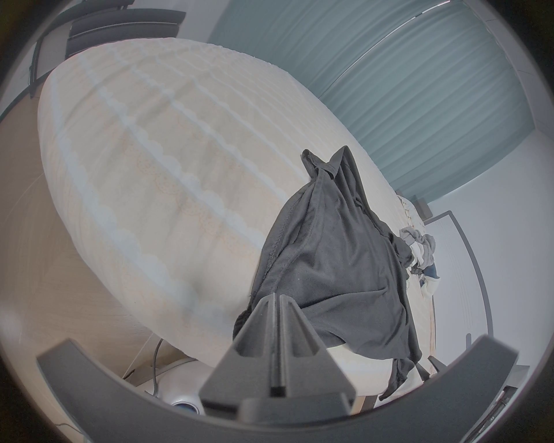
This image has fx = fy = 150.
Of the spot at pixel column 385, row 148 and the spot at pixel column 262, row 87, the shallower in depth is the spot at pixel column 262, row 87.
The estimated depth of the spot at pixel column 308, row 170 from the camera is 0.25 m.
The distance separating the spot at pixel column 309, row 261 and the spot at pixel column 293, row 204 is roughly 0.07 m.
